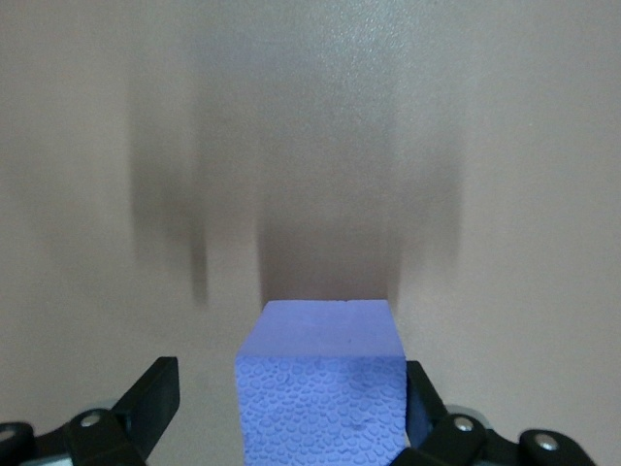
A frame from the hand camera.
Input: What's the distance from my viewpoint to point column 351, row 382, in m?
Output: 0.126 meters.
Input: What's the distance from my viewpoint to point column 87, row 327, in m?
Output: 0.196 meters.
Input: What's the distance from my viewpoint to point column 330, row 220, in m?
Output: 0.179 meters.
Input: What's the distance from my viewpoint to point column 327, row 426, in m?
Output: 0.129 meters.
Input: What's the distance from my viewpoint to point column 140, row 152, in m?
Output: 0.179 meters.
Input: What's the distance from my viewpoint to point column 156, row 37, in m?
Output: 0.170 meters.
